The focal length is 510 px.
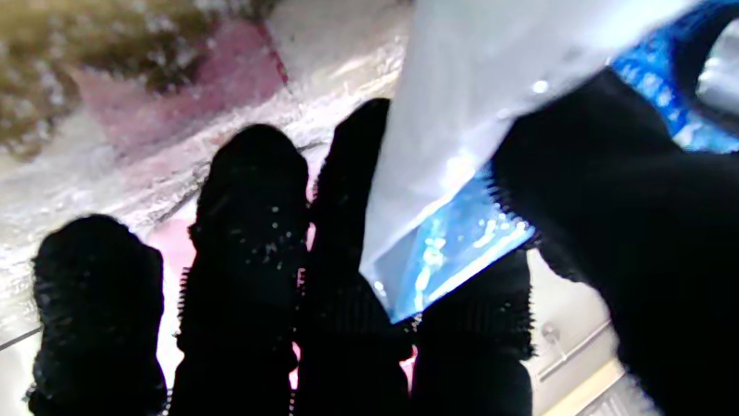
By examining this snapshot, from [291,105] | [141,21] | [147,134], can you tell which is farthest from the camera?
[291,105]

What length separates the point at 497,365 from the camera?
10.5cm

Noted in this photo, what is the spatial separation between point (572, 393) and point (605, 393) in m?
0.057

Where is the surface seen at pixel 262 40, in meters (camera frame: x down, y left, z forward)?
(-0.023, 0.015, 0.069)

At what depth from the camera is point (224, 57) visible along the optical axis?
0.068 meters

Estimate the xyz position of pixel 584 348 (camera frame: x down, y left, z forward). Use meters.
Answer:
(0.202, -0.305, 0.747)

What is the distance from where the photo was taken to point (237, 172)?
3.61 inches

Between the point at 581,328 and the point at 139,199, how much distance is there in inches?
29.50

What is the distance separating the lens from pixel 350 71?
0.350ft

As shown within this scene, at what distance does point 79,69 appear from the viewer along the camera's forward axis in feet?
0.169

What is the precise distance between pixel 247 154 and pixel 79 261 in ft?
0.135

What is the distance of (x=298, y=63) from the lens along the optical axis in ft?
0.280

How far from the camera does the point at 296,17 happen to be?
0.068m

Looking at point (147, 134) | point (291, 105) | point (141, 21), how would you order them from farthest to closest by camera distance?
point (291, 105) > point (147, 134) > point (141, 21)

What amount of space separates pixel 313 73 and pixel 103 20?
0.169 ft

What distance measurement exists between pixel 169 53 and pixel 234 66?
15 millimetres

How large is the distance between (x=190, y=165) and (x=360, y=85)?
4.4 cm

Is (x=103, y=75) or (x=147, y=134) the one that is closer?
(x=103, y=75)

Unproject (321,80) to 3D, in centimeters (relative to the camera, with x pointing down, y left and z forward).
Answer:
(-2.5, 1.0, 10.2)

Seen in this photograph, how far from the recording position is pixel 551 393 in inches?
27.76

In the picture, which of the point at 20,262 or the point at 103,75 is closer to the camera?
the point at 103,75

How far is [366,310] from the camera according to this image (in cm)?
9.8
